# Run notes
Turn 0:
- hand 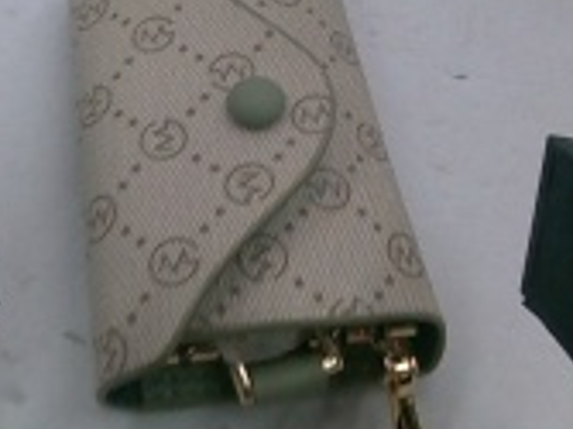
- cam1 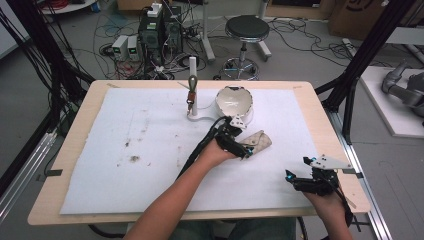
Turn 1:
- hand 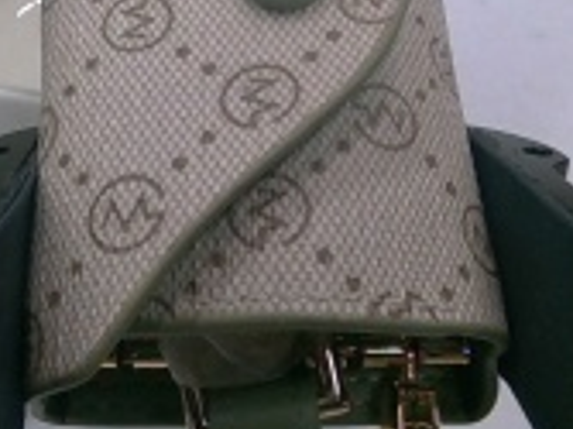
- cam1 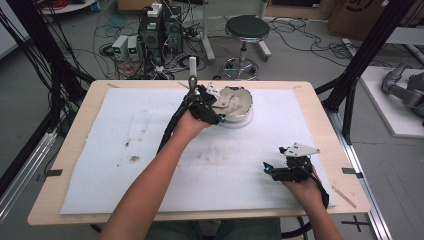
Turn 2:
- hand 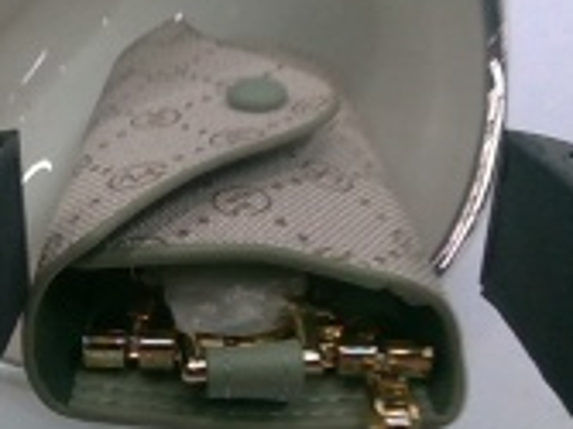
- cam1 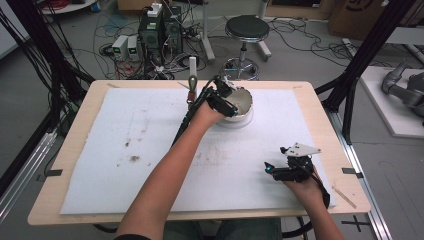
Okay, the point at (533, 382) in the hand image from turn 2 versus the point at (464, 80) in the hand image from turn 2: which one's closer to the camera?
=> That's the point at (464, 80) in the hand image from turn 2.
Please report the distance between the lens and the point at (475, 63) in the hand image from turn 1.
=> About 0.248 m.
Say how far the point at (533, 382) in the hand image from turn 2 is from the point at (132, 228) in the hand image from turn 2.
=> 0.131 m or so.
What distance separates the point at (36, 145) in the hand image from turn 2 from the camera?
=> The point at (36, 145) in the hand image from turn 2 sits about 0.167 m away.
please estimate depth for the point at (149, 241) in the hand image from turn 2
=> It's roughly 0.103 m from the lens.
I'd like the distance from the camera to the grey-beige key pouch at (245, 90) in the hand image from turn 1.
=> Approximately 0.074 m.
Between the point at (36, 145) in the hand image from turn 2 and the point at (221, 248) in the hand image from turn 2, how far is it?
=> Around 0.082 m.
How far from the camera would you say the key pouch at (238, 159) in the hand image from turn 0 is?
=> I'd estimate 0.127 m.
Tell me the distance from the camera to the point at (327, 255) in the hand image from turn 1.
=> The camera is 0.072 m from the point at (327, 255) in the hand image from turn 1.
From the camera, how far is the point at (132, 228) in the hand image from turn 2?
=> That's 0.100 m.
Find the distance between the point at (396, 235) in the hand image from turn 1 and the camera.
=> I'd say 0.075 m.
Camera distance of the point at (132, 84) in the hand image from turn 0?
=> Looks like 0.135 m.
